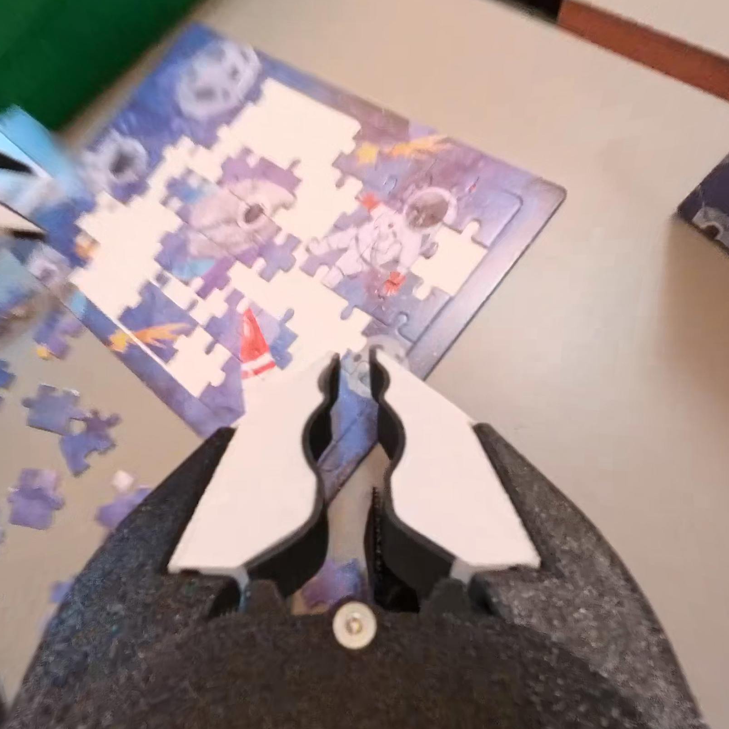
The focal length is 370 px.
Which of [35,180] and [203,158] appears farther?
[35,180]

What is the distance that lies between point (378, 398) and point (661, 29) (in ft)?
0.811

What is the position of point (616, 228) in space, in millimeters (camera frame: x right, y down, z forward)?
(120, -64, 182)

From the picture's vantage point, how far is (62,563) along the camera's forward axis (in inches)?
7.65

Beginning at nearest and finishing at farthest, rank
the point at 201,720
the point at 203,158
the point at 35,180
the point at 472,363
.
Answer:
1. the point at 201,720
2. the point at 472,363
3. the point at 203,158
4. the point at 35,180

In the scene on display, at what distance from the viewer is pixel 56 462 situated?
21.3 centimetres

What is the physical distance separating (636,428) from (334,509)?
139 mm

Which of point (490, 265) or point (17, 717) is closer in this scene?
point (17, 717)

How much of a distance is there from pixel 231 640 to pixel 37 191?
363 millimetres

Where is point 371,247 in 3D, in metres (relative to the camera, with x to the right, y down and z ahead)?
(0.004, -0.063, 0.208)

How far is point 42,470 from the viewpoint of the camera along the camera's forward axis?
0.213 meters

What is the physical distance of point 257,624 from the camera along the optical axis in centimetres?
4.9

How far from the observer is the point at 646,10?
0.210 metres

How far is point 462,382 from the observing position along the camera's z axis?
0.580 feet

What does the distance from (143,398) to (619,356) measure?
0.249 m

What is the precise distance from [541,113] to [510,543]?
0.228 meters

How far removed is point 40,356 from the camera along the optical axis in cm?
23.7

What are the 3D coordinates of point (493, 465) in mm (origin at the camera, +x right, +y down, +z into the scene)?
(29, 23, 82)

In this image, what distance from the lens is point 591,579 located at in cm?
5.9

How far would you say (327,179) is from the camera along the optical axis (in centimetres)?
22.6

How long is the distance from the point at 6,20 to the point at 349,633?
0.374m

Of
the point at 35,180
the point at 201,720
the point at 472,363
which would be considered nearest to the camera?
the point at 201,720

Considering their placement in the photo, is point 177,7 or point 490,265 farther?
point 177,7
